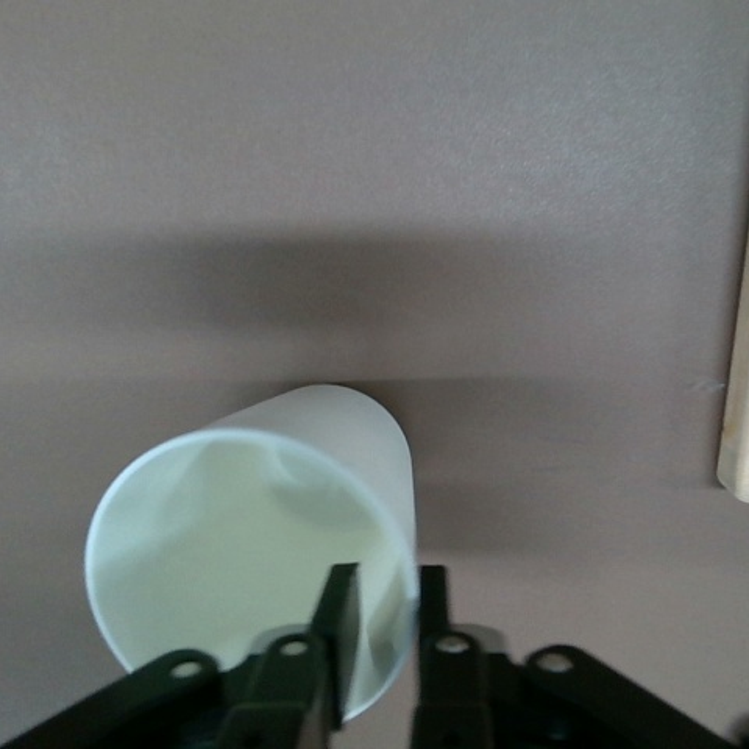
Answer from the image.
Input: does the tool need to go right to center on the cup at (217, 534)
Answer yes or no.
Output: no
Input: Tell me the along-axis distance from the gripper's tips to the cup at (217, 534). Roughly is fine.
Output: about 2 centimeters
